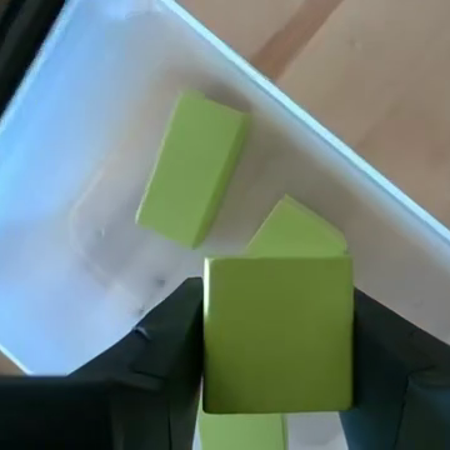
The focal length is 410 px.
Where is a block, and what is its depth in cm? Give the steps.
Position in the image: (206, 130)
Edge pixels: (166, 235), (218, 104)
Apparent span = √((218 − 166)² + (235 − 104)²) = 141 px
True span ≈ 5.9 cm
Distance = focal length × true span ÷ apparent span = 410 × 5.9 ÷ 141 = 17.2 cm
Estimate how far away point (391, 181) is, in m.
0.17
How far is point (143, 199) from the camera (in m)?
0.19
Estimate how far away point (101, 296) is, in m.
0.20
